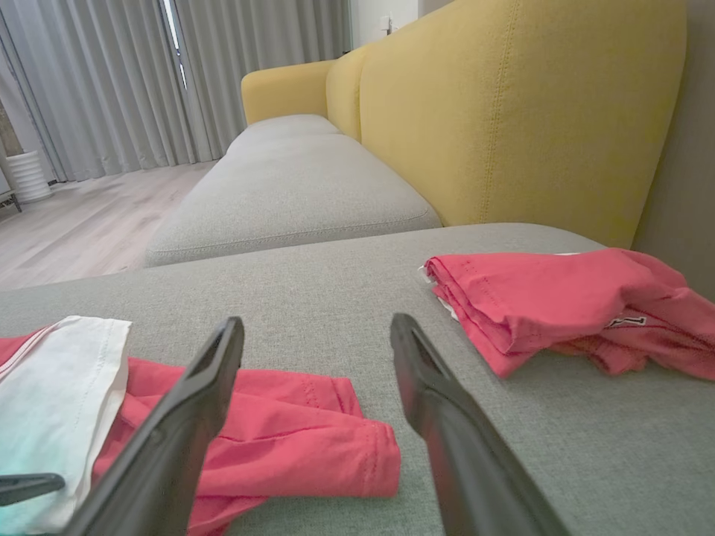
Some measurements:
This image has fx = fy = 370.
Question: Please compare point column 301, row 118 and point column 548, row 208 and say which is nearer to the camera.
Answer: point column 548, row 208

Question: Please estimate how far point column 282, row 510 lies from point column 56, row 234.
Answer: 2350 millimetres

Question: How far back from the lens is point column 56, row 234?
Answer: 1839 millimetres

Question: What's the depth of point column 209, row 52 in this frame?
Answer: 3130 millimetres

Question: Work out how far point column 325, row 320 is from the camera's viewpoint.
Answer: 294 millimetres

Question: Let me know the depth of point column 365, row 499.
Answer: 171 millimetres

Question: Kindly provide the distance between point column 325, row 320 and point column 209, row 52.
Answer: 3627 millimetres

